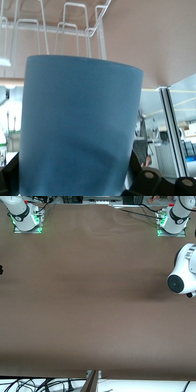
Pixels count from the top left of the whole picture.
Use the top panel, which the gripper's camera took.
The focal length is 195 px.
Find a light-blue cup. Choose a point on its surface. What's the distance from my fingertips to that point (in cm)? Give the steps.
Where the fingertips would meet: at (77, 151), depth: about 16.4 cm
Light-blue cup: at (80, 126), depth: about 9.4 cm
Ahead = object depth - fingertip depth = 9.4 - 16.4 = -7.0 cm
Right of the fingertips: about 0.6 cm
Down from the fingertips: about -3.9 cm
Straight-line distance = sqrt(ahead^2 + right^2 + down^2) = sqrt((-7.0)^2 + 0.6^2 + (-3.9)^2) = 8.0 cm
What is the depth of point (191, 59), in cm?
70.4
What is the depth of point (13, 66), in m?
0.629
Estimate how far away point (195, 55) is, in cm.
67.4
